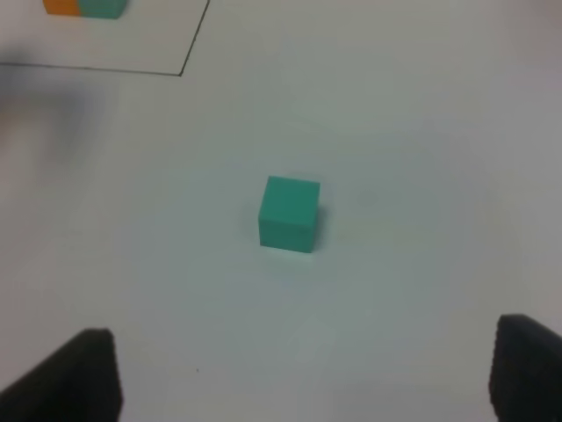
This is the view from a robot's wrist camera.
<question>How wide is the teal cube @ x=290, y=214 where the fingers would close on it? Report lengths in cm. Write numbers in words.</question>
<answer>Four centimetres.</answer>
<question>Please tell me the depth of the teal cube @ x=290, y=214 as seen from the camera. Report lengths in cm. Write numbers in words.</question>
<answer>Thirty-nine centimetres.</answer>
